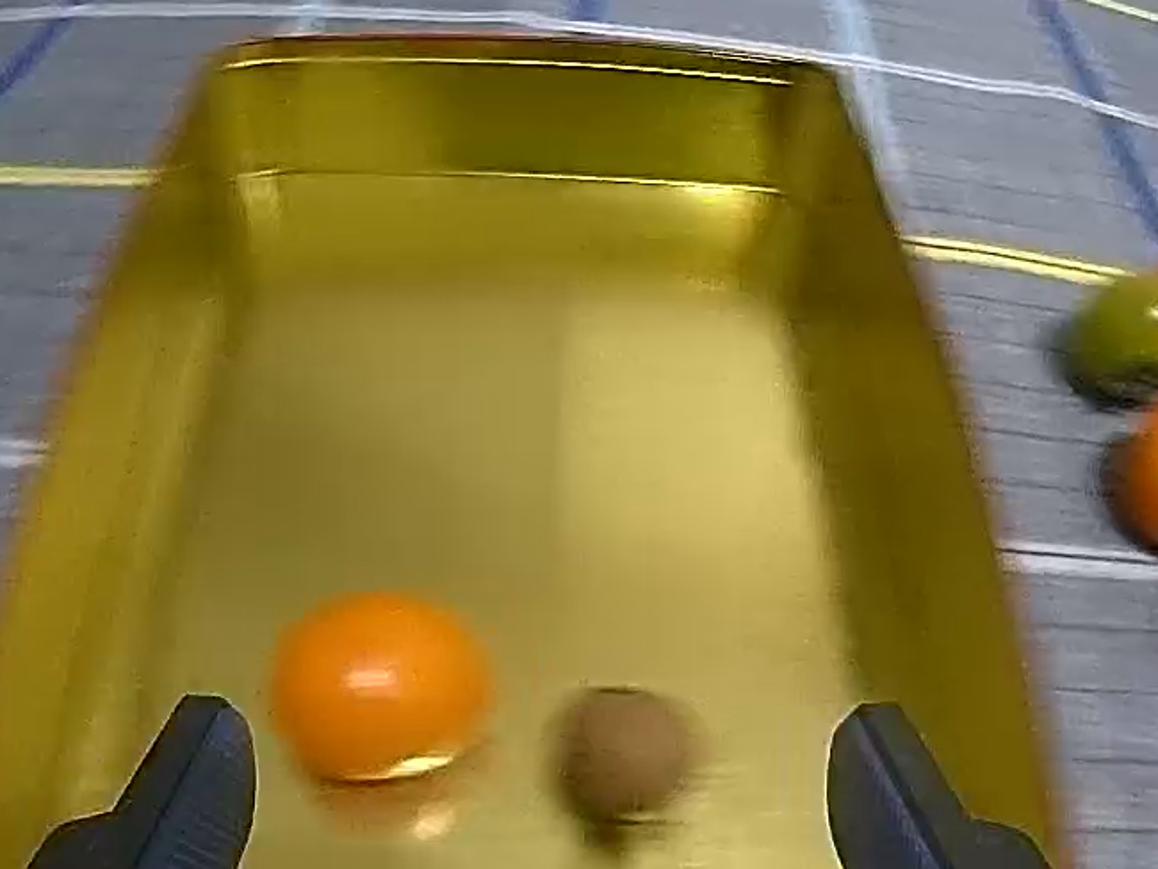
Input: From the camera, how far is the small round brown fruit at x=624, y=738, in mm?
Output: Approx. 185 millimetres.
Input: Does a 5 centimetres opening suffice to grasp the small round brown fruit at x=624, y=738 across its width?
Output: Yes.
